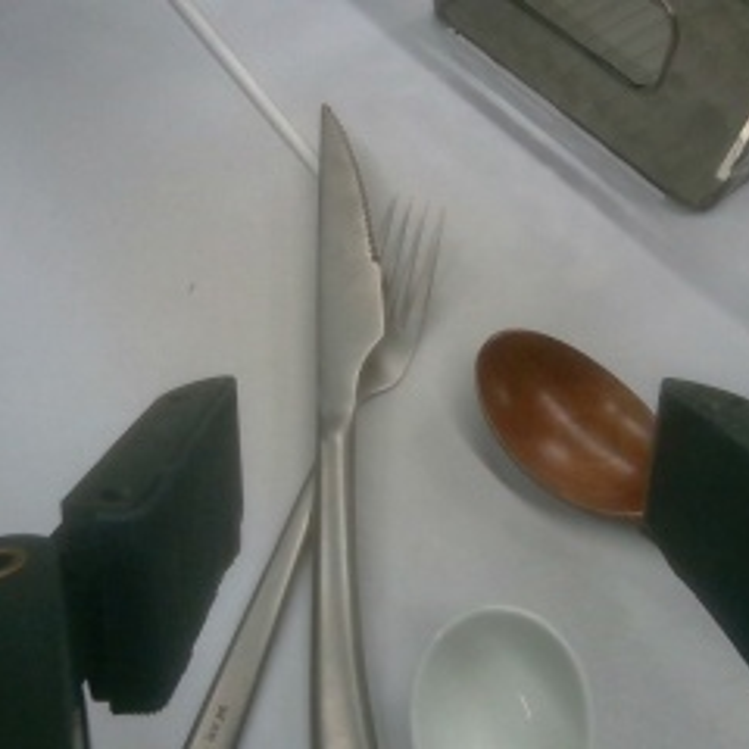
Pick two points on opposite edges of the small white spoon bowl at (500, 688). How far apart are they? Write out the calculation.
Physical span: about 3.9 cm
Edges: (416, 677), (582, 677)
Apparent span = 582 - 416 = 166 px
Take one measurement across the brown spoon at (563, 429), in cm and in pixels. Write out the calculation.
Physical span: about 3.8 cm
Edges: (529, 472), (609, 372)
Apparent span = sqrt((609 - 529)^2 + (472 - 372)^2) = 128 px
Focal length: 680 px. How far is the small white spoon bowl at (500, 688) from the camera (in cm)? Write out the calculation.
Depth = focal length * physical span / apparent span = 680 * 3.9 / 166 = 16.0 cm
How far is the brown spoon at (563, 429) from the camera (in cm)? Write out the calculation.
Depth = focal length * physical span / apparent span = 680 * 3.8 / 128 = 20.2 cm
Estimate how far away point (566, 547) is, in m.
0.191
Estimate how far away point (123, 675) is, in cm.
6.9
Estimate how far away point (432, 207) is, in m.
0.247
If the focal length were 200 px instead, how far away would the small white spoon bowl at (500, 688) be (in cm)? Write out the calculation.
Depth = focal length * physical span / apparent span = 200 * 3.9 / 166 = 4.7 cm
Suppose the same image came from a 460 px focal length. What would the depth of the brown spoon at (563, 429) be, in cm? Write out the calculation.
Depth = focal length * physical span / apparent span = 460 * 3.8 / 128 = 13.7 cm
